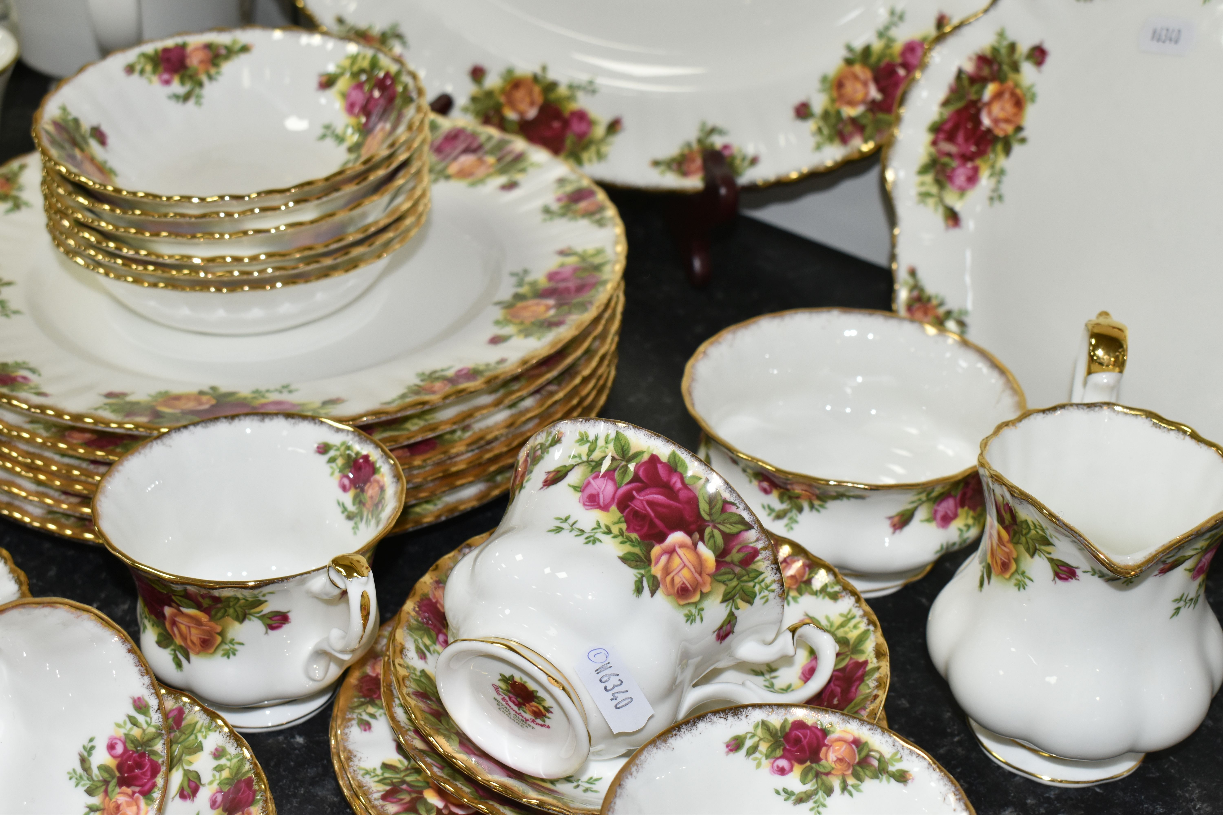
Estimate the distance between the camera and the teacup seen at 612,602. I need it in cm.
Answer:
About 46.9cm.
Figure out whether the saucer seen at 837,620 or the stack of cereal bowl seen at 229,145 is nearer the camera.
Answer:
The saucer.
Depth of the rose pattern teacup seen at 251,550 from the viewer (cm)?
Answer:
About 55.4cm.
